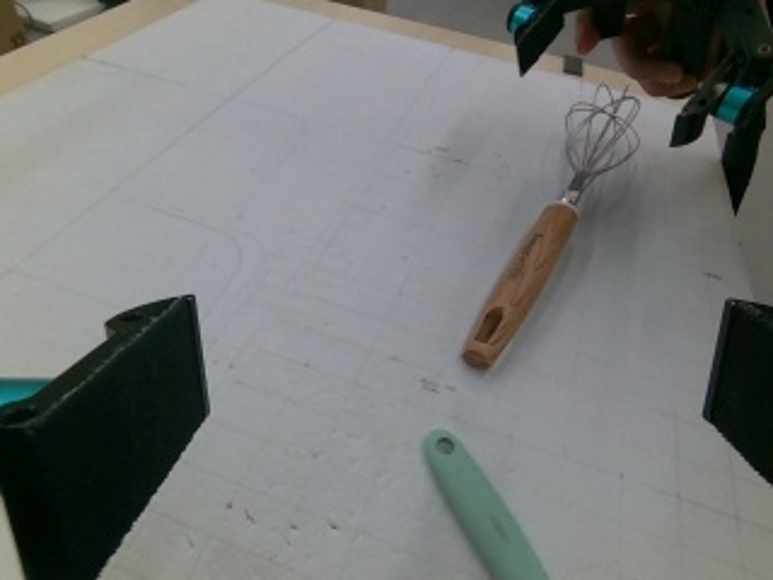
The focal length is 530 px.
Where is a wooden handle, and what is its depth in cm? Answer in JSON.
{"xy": [525, 274], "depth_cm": 27.0}
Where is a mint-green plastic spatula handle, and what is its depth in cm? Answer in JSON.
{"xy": [491, 525], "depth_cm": 19.4}
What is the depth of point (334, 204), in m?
0.323
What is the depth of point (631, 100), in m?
0.481
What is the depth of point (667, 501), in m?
0.215
